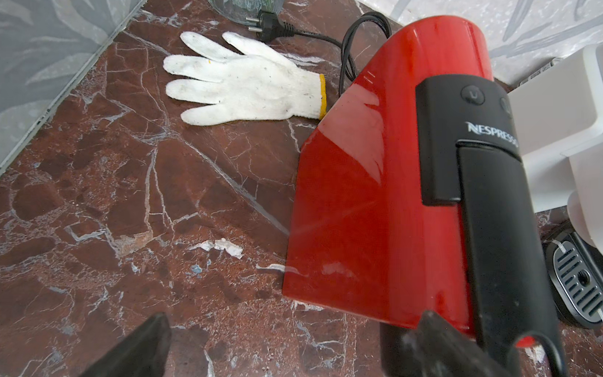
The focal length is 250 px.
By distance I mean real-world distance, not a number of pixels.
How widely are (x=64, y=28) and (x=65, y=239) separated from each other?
0.771 ft

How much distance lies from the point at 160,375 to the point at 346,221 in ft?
0.434

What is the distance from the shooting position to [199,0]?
0.349 meters

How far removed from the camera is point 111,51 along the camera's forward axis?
0.287 m

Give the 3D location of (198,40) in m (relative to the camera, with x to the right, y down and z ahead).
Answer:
(-0.137, -0.185, 0.321)

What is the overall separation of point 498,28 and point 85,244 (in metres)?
0.712

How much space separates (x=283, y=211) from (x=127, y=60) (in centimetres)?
25.5

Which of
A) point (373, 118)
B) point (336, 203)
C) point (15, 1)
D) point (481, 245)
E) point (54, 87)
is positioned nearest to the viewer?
point (481, 245)

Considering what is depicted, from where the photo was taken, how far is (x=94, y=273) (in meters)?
0.223

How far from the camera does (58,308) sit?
0.208 meters

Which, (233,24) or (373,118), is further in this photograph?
(233,24)

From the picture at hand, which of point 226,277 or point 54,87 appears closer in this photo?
point 226,277

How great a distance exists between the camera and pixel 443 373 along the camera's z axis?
0.084m

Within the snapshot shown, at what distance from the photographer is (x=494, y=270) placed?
0.341ft

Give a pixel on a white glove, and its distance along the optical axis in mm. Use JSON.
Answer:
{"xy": [244, 84], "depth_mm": 321}

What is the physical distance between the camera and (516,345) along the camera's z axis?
97mm

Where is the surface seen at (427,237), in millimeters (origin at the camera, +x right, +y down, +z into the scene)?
(60, 22, 119)

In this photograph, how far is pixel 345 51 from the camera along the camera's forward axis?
34.8 cm
